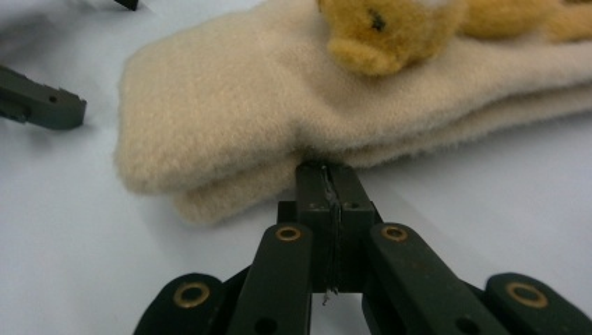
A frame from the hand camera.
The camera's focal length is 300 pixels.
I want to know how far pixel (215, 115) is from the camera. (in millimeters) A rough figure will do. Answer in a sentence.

The camera sees pixel (215, 115) at a depth of 101mm.

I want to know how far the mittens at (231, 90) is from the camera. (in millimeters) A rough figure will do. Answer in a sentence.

The camera sees the mittens at (231, 90) at a depth of 107mm.

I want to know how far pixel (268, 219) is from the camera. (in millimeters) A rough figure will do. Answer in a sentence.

The camera sees pixel (268, 219) at a depth of 105mm.

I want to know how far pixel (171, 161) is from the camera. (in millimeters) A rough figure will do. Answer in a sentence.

The camera sees pixel (171, 161) at a depth of 96mm.

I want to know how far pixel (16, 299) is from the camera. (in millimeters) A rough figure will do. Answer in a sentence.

The camera sees pixel (16, 299) at a depth of 113mm.

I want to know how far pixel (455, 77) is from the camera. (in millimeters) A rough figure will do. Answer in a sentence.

The camera sees pixel (455, 77) at a depth of 105mm.

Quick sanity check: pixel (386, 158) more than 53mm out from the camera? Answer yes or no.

yes

